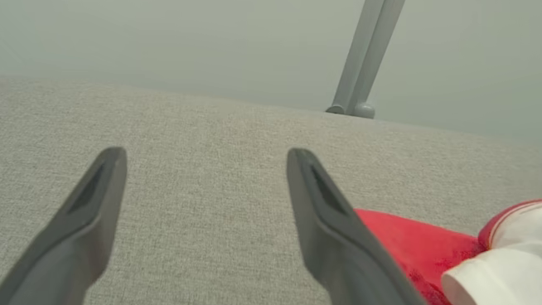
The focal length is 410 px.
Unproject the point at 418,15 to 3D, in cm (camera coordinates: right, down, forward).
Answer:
(24.5, -23.2, 72.9)

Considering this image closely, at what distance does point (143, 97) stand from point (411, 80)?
21.66 inches

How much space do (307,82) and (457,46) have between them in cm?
26.0

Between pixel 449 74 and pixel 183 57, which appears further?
pixel 449 74

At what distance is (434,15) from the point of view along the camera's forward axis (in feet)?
2.400

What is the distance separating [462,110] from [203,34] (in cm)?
51.0

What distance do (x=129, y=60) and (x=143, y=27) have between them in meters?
0.068

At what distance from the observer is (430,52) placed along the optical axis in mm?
768

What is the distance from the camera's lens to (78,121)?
1.100ft

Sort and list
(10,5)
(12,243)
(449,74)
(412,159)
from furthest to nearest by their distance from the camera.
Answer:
(449,74) → (10,5) → (412,159) → (12,243)

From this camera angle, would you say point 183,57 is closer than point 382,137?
No

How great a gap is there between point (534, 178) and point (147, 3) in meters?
0.569

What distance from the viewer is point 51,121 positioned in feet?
1.075

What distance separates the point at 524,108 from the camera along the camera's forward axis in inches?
33.37

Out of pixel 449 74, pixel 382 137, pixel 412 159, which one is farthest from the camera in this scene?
pixel 449 74

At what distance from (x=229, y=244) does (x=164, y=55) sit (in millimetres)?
529

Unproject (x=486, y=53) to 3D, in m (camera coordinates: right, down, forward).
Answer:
(0.371, -0.175, 0.778)

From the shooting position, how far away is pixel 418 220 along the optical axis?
31.3 cm

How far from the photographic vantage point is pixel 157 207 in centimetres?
26.4

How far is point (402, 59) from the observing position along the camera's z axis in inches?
30.34

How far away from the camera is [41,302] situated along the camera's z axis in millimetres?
61

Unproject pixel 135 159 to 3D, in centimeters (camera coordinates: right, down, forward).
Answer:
(-10.4, 0.6, 30.2)

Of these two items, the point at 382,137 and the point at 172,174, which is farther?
the point at 382,137
